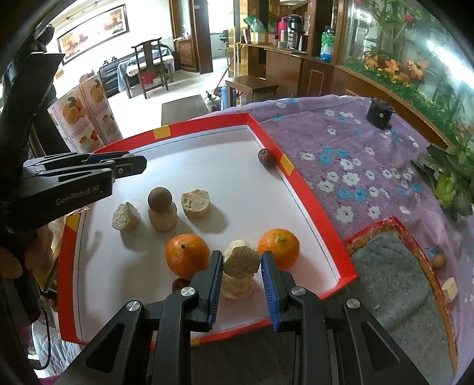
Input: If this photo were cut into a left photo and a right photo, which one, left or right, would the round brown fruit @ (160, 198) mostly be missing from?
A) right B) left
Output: A)
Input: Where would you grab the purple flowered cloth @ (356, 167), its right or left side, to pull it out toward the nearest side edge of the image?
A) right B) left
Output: A)
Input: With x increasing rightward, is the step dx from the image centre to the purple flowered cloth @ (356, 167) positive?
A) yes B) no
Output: A)
